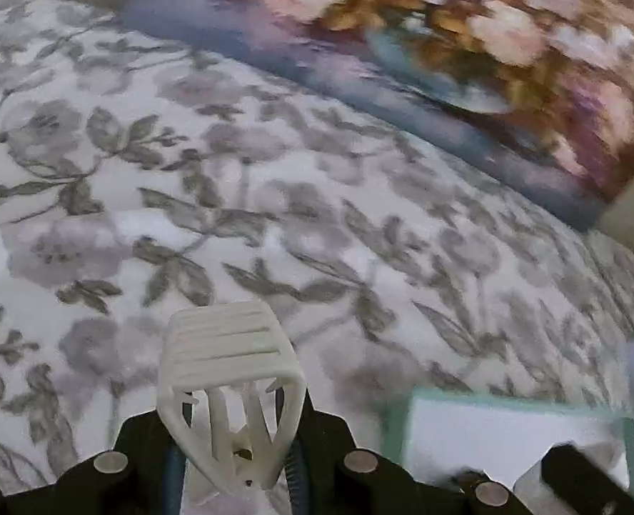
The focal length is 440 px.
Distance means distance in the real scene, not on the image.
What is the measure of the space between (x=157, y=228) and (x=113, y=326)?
0.072 m

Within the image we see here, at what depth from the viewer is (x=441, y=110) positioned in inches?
16.22

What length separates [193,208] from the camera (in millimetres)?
285

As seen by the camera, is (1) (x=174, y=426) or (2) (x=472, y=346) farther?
(2) (x=472, y=346)

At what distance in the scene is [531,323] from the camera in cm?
36.5

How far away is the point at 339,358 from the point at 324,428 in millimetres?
183

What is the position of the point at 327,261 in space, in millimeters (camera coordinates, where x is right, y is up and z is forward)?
(7, -2, 305)

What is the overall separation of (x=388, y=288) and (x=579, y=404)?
23.4 cm

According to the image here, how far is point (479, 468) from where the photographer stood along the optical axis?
0.269m

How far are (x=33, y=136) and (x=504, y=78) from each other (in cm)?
41.7

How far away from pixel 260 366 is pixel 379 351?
0.671ft

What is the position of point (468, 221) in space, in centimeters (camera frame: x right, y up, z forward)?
(14.2, 3.3, 39.2)

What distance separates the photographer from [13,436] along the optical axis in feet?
0.562

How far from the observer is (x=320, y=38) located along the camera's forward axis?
0.372 metres

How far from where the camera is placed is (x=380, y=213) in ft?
1.159

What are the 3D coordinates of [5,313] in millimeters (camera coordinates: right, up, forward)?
(-173, -32, 199)

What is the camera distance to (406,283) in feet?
1.068

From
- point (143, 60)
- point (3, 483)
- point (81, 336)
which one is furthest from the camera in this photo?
point (143, 60)

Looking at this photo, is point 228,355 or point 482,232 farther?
point 482,232

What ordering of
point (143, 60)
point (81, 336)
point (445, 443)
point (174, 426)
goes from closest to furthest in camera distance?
point (174, 426) < point (81, 336) < point (445, 443) < point (143, 60)

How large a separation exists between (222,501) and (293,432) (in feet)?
0.499

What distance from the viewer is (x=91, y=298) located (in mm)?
226

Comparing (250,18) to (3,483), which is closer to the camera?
(3,483)
